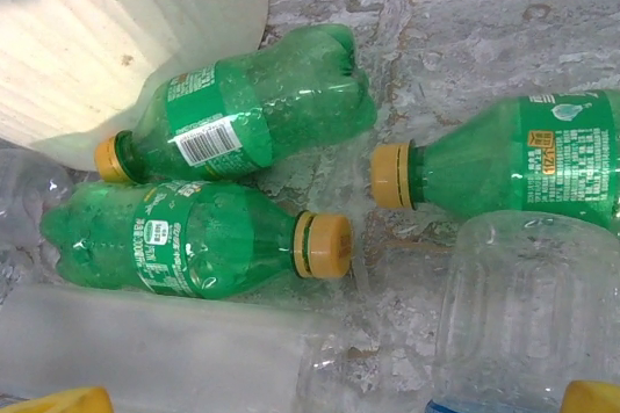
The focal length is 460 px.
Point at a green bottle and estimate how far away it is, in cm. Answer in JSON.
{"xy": [612, 159], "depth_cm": 15.8}
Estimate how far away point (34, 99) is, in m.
0.227
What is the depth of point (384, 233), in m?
0.238
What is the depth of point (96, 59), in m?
0.220
